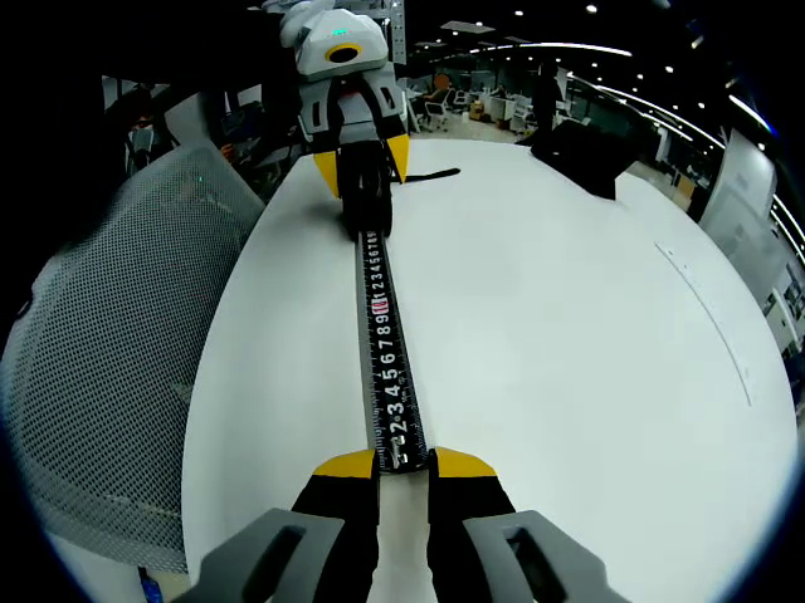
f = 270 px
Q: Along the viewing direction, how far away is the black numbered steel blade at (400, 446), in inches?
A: Roughly 4.5 in from the viewpoint.
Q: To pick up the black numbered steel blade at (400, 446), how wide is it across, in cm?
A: I'd estimate 2.4 cm.
